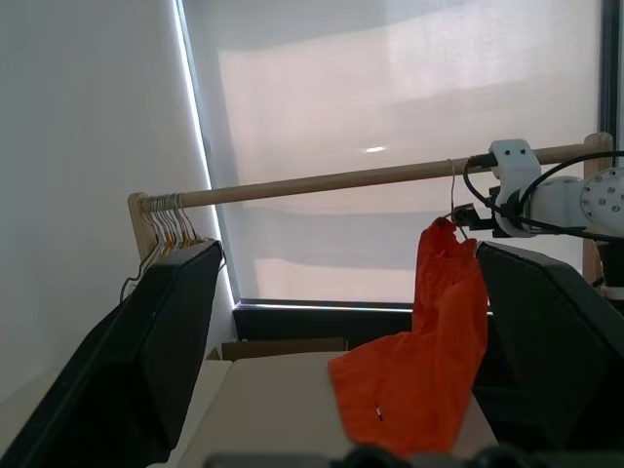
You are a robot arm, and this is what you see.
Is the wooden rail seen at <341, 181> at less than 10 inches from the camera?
no
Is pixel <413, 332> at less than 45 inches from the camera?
yes
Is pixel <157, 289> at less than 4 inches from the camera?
yes
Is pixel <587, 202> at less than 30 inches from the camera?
yes
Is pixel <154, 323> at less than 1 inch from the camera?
no
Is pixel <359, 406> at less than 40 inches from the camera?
yes
